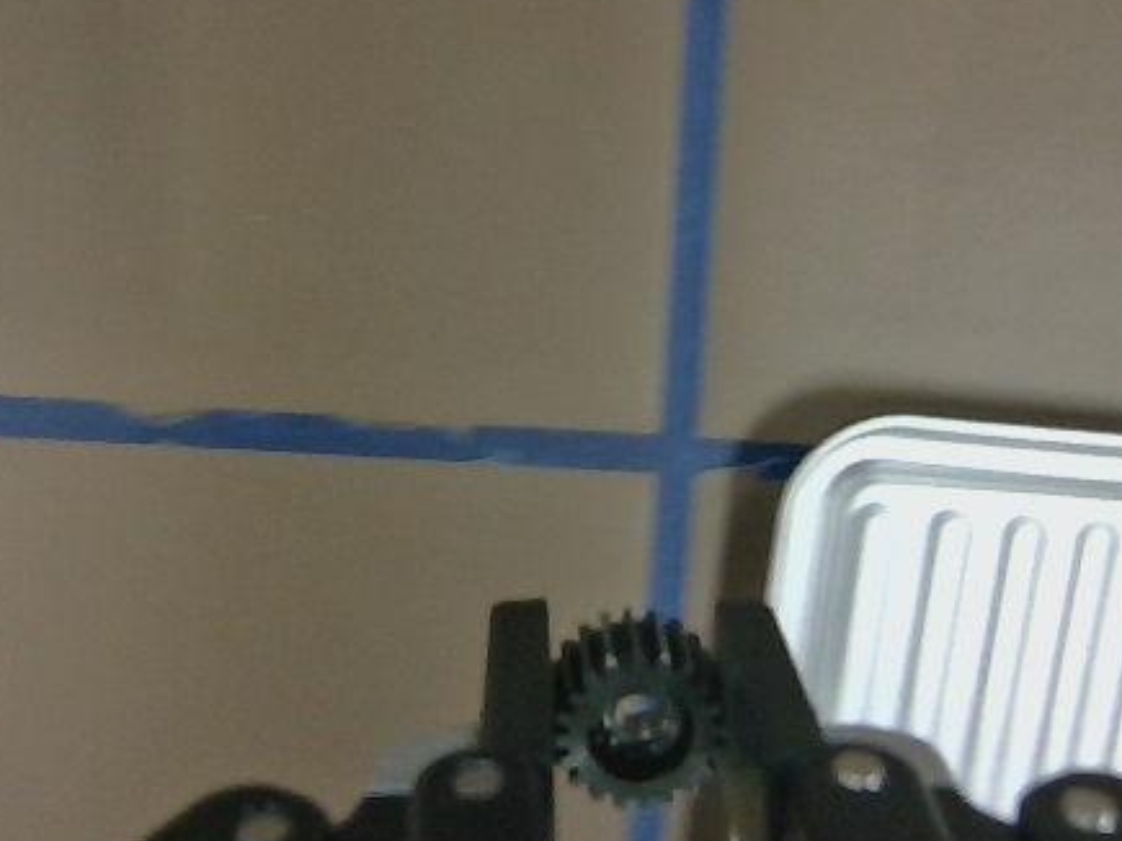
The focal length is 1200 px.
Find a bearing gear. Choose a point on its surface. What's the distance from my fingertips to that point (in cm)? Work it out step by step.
Where the fingertips would meet: pixel (632, 682), depth ≈ 16.0 cm
Bearing gear: pixel (638, 690), depth ≈ 13.5 cm
Ahead = object depth - fingertip depth = 13.5 - 16.0 = -2.5 cm
Right of the fingertips ≈ -0.1 cm
Down from the fingertips ≈ -0.8 cm
Distance = √(ahead² + right² + down²) = √((-2.5)² + (-0.1)² + (-0.8)²) = 2.6 cm
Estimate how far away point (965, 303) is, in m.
0.297
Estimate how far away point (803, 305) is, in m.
0.293
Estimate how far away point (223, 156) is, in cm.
27.3
